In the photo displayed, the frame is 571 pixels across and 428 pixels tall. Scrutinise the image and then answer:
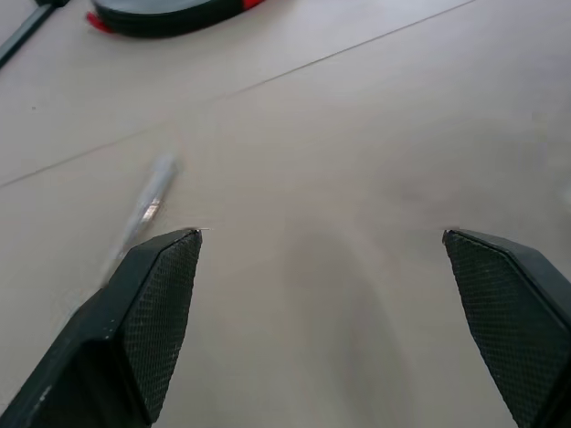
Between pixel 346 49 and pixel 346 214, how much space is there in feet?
0.393

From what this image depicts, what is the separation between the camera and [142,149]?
0.188 meters

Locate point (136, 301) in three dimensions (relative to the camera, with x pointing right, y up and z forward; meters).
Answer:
(-0.025, -0.015, 0.062)

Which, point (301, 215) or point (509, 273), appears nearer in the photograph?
point (509, 273)

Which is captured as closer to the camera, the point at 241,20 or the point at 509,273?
the point at 509,273

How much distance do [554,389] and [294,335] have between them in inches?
2.79

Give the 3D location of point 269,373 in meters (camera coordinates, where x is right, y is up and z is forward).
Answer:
(-0.005, -0.047, 0.107)

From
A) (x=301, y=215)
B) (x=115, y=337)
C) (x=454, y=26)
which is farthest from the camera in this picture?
(x=454, y=26)

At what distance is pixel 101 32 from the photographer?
28.0 centimetres

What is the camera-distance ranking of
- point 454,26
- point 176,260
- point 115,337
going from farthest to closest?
point 454,26 → point 176,260 → point 115,337

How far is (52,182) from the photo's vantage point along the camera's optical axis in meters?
0.184

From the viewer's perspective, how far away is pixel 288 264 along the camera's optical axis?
13.3cm

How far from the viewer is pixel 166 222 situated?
15.5cm

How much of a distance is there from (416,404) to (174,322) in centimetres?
6.8

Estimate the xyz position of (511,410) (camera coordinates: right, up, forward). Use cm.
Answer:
(4.3, -3.8, 6.9)

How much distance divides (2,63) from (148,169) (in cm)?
20.3

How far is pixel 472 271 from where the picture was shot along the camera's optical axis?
3.35 inches

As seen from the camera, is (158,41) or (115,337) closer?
(115,337)

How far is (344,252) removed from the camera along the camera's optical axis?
13.4 cm

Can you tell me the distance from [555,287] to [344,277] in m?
0.070

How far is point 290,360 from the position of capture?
0.110m

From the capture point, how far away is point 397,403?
9.9cm

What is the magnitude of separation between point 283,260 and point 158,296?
0.223ft
